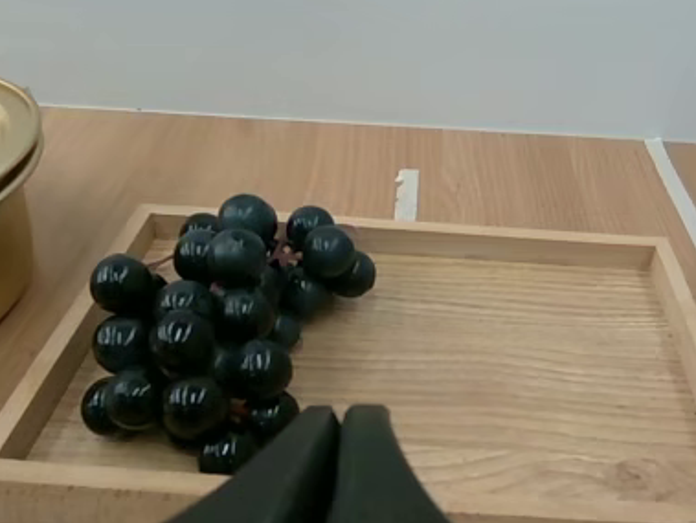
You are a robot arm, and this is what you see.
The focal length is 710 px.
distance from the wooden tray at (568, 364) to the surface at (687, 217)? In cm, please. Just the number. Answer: 15.9
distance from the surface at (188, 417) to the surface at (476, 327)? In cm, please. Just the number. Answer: 13.3
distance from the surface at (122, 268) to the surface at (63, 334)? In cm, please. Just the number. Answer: 4.9
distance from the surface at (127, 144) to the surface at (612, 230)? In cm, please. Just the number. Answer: 30.2
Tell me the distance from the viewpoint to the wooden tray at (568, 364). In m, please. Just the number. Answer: 0.290
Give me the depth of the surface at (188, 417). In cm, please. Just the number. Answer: 23.1
